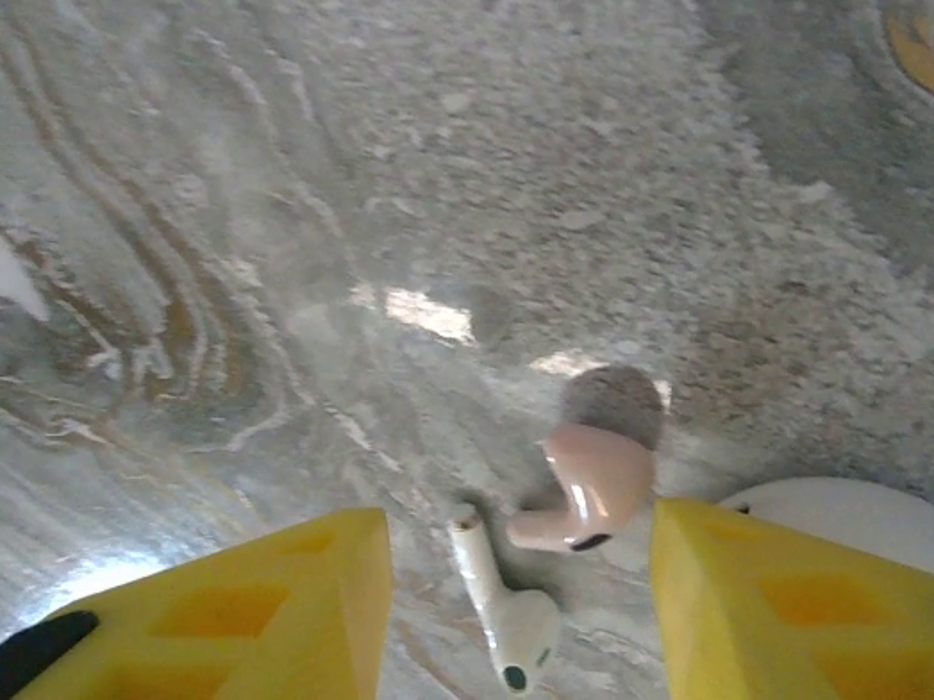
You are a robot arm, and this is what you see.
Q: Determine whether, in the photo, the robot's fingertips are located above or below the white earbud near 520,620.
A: above
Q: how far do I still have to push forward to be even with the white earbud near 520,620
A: roughly 13 millimeters
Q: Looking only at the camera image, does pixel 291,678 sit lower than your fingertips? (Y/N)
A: Y
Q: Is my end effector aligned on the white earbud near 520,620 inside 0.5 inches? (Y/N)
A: N
